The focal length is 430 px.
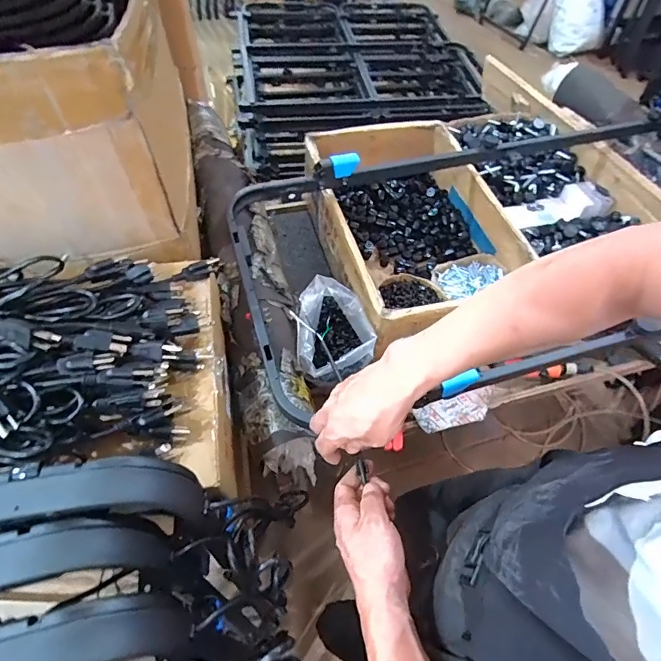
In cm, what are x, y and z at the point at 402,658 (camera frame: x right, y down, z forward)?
(6.5, 29.6, 38.5)

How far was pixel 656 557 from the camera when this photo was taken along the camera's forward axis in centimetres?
25.9

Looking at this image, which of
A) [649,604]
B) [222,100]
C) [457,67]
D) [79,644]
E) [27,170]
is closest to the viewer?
[649,604]

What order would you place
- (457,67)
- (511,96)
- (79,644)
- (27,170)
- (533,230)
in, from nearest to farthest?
(79,644)
(27,170)
(533,230)
(511,96)
(457,67)

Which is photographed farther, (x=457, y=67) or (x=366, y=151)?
(x=457, y=67)

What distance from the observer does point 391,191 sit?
3.422 feet

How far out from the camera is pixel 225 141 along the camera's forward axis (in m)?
0.943

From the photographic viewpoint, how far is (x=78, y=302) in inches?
20.55

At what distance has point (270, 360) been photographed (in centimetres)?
60.5

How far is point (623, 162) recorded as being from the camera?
95.8 centimetres

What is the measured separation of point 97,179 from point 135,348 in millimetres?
213

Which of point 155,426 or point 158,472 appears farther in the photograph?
point 155,426

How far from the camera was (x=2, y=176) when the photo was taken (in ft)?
1.612

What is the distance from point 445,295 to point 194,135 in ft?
2.077

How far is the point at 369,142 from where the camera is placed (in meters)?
1.017

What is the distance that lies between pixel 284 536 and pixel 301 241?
856 millimetres

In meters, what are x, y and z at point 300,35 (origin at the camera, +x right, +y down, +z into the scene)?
(-0.171, -1.664, 2.414)

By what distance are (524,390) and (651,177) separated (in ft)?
1.847

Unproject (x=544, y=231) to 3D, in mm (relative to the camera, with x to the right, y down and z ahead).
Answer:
(481, -223, 962)

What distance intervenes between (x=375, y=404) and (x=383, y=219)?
0.676 m

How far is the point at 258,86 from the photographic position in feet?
6.940

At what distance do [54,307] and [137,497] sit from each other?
285 millimetres

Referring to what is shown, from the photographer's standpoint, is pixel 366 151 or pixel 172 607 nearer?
pixel 172 607
